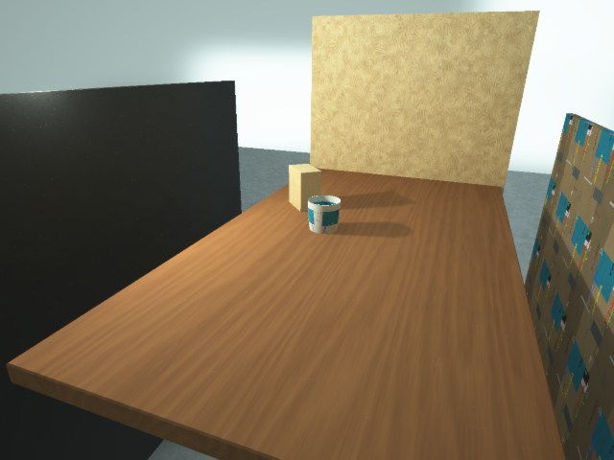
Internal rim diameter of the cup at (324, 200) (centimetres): 7 centimeters
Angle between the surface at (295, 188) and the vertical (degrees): 0 deg
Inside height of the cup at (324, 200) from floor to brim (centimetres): 6 centimeters
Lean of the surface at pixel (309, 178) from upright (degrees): 0 deg
